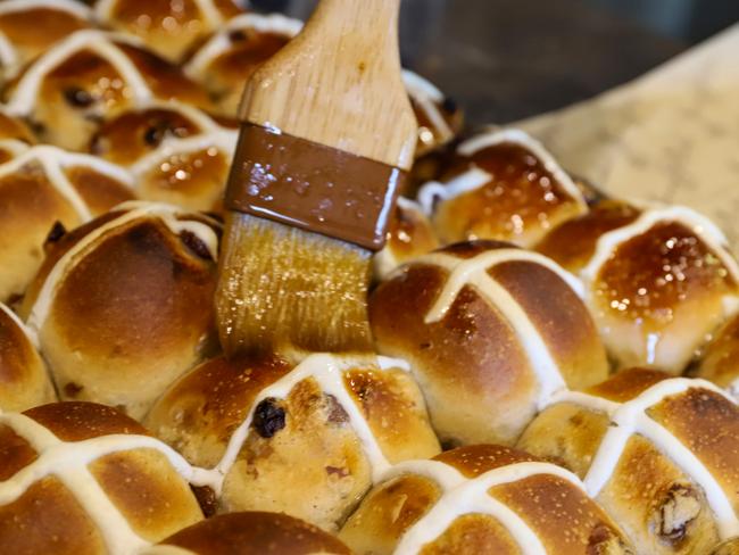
Input: which is deeper the brush bristle @ [290, 290] or pixel [115, 82]
Output: I'd go with pixel [115, 82].
Input: Is pixel [202, 458] out past 50 centimeters from the camera?
Output: No
Input: does pixel [249, 54] exceed 22 centimeters in distance from the camera
Output: Yes
Input: how far away is pixel [672, 452] from the camera in this shot
Round it.
Output: Pixel [672, 452] sits about 39 centimeters away.
